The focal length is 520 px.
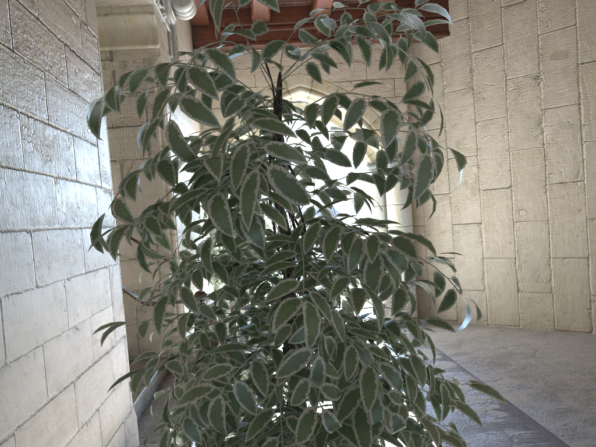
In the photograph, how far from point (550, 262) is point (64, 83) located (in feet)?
14.7

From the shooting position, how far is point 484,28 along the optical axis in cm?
496

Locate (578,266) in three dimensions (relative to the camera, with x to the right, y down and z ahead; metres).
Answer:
(2.51, 0.17, 4.61)

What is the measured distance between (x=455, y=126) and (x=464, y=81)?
43cm

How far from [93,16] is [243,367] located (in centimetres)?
144

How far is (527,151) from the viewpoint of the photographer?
4807mm

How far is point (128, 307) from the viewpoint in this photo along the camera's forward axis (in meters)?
3.21

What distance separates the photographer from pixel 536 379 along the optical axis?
351 cm

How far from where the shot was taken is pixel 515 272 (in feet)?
16.3

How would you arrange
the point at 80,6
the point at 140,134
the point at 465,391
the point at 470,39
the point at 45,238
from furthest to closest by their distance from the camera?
the point at 470,39 → the point at 465,391 → the point at 80,6 → the point at 45,238 → the point at 140,134

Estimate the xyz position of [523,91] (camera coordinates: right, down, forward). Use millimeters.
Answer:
(2091, -1445, 4780)

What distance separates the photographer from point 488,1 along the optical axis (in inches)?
193

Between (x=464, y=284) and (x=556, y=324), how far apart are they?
93 centimetres

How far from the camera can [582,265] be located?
4589 millimetres

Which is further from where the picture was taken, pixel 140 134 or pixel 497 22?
pixel 497 22

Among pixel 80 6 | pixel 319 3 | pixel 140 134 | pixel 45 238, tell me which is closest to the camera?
pixel 140 134

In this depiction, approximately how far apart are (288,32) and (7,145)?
4.42m

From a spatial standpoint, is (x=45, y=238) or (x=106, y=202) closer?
(x=45, y=238)

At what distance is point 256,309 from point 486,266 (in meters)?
4.56

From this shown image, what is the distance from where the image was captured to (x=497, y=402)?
10.4 ft

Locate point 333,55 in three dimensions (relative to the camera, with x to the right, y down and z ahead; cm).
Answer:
(36, -196, 525)

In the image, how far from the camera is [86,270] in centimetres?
155

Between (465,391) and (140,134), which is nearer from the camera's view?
(140,134)
